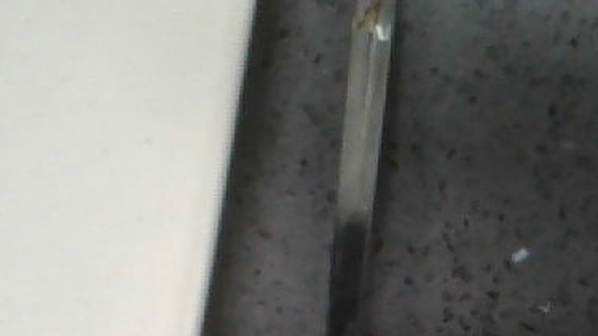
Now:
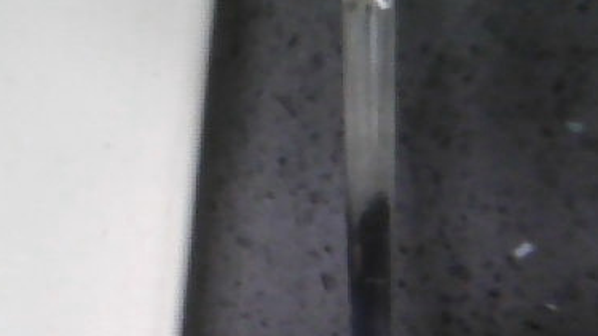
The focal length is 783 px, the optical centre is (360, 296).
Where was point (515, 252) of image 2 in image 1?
[513, 257]
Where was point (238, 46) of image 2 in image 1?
[267, 61]
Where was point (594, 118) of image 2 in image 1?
[585, 140]
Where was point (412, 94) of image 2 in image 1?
[422, 111]
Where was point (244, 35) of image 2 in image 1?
[273, 52]
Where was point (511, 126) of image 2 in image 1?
[510, 143]
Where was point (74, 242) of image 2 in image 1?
[104, 227]
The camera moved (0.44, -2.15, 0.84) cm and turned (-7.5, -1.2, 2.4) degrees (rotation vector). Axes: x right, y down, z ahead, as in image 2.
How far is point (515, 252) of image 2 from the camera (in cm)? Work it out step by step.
In image 1: (513, 257)
Lens distortion: small
With the camera's turn undone = (513, 257) rotated by (7.5, 1.2, -2.4) degrees = (529, 146)
Disparity in y = 146 − 252 = -106 px
Pixels from centre = 146 − 296 = -150 px
Depth = (focal length × move down − pixels from centre × move ahead) / disparity = (783 × (-2.15) − (-150) × 0.84) / (-106) = (-1683.45 − (-126)) / (-106) = -1557.45 / (-106) = 14.7 cm
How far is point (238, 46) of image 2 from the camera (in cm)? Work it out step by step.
In image 1: (267, 61)
Lens distortion: small
With the camera's turn undone = (267, 61) rotated by (7.5, 1.2, -2.4) degrees = (267, -51)
Disparity in y = -51 − 46 = -97 px
Pixels from centre = -51 − 296 = -347 px
Depth = (focal length × move down − pixels from centre × move ahead) / disparity = (783 × (-2.15) − (-347) × 0.84) / (-97) = (-1683.45 − (-291.48)) / (-97) = -1391.97 / (-97) = 14.4 cm
